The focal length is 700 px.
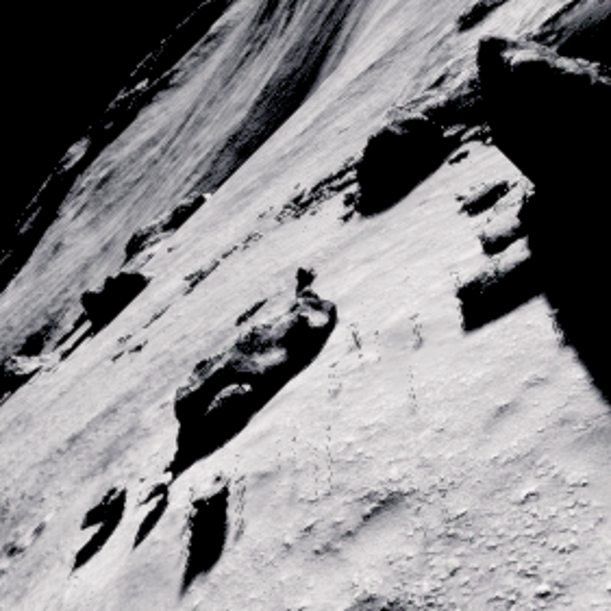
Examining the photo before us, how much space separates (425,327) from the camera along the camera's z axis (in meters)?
9.00

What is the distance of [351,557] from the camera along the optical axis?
20.3 ft

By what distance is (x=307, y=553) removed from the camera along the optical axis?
6651 millimetres

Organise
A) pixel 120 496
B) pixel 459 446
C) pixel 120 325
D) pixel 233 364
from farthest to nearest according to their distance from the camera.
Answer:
1. pixel 120 325
2. pixel 120 496
3. pixel 233 364
4. pixel 459 446

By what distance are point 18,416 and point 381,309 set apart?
3539cm

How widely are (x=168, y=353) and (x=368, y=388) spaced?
676 inches

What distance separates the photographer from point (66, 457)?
23521 mm

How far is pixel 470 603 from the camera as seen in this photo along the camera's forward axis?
16.4 ft

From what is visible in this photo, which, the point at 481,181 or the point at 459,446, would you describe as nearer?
the point at 459,446

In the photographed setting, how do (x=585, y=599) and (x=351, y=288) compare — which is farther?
(x=351, y=288)

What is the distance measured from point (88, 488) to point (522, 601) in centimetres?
1519

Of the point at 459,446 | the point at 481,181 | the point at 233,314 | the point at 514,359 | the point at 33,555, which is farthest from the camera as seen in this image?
the point at 233,314

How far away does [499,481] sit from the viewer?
5.73 metres

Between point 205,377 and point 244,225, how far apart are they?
29607 millimetres

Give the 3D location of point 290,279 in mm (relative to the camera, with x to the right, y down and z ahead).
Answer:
(-385, -852, 19959)

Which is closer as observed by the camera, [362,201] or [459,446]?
[459,446]

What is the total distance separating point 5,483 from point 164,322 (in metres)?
8.60

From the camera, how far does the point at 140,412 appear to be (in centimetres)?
2030

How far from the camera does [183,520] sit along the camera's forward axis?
8.77 meters

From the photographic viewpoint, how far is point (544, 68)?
780cm

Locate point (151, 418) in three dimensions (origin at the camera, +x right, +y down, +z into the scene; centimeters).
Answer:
(-391, 279, 1859)

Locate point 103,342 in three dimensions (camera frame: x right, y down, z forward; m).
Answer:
(-11.65, 1.88, 41.82)

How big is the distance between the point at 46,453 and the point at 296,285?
13.7 m
